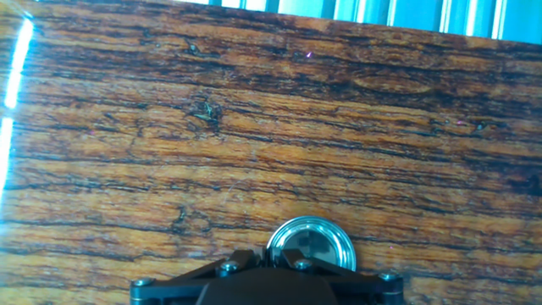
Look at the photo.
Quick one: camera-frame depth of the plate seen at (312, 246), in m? Approx. 0.248 meters
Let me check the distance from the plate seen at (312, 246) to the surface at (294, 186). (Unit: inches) Approx. 1.8 inches
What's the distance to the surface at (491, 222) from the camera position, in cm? Approx. 27.7 centimeters
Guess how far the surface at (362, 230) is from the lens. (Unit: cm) Approx. 27.3 centimeters
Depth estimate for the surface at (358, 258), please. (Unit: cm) Approx. 27.3 centimeters
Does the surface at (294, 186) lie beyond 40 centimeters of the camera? No
